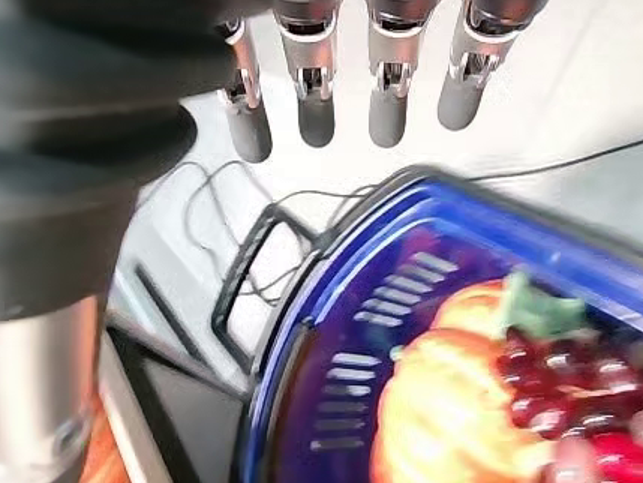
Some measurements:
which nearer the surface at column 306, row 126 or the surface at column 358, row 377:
The surface at column 306, row 126.
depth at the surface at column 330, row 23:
13 centimeters.
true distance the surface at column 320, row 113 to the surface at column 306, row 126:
1 centimeter.
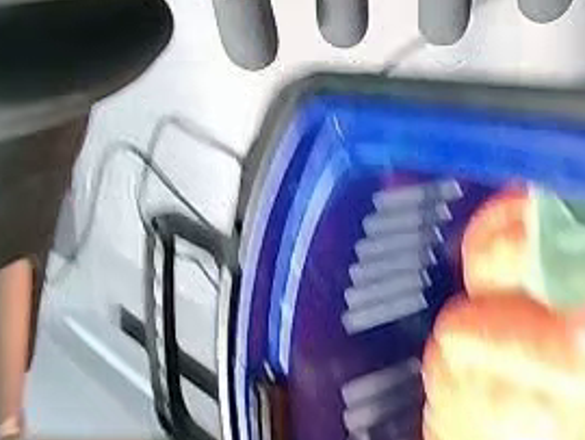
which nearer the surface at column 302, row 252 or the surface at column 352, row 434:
The surface at column 302, row 252.
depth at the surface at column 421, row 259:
38 centimeters.
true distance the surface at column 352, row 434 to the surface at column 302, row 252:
13 centimeters.
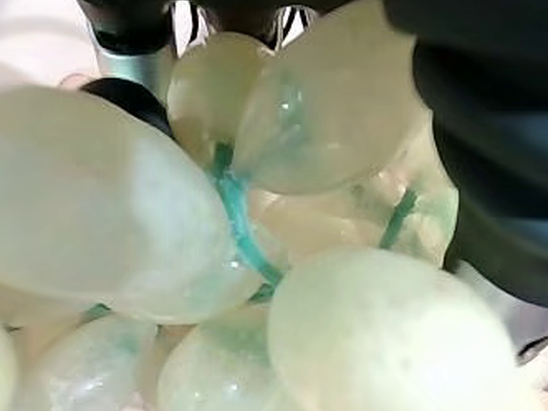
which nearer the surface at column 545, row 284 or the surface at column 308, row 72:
The surface at column 545, row 284.
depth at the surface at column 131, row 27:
11 centimeters.
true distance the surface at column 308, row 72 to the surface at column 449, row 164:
3 centimeters.
